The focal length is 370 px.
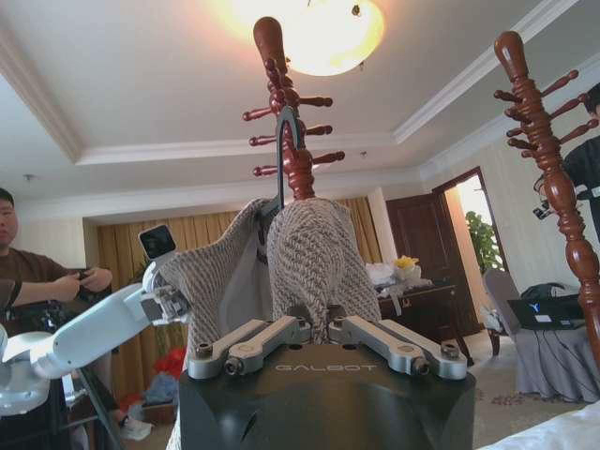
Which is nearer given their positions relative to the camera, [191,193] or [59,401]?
[59,401]

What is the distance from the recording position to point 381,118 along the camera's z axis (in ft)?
12.788

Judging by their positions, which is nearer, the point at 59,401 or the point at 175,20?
the point at 59,401

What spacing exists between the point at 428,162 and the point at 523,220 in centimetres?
172.3

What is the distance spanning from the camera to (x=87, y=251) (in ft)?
13.832

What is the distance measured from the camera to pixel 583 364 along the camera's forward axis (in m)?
2.318

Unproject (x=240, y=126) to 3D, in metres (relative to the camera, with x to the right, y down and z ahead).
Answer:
(-0.526, -0.970, 3.494)

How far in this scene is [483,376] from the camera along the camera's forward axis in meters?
3.155

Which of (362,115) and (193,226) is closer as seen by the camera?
(362,115)

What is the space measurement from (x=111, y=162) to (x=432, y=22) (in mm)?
2967

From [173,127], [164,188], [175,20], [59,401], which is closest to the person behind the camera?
[59,401]

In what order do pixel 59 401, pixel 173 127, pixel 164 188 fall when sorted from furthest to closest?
pixel 164 188, pixel 173 127, pixel 59 401

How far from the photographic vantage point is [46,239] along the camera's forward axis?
4.035 m

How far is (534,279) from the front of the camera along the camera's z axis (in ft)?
13.169

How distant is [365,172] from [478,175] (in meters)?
1.482

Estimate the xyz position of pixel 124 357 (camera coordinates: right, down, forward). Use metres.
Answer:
(-2.068, 1.568, 4.397)

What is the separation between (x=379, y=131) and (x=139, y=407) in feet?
12.562

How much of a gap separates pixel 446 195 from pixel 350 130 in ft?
7.037

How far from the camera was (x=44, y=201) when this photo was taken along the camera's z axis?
410.0 centimetres

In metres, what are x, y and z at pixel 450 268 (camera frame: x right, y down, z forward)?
(2.161, 0.570, 5.110)

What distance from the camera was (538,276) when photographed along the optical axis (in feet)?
12.989

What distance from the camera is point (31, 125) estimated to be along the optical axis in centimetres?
264.3

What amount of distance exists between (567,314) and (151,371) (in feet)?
13.971
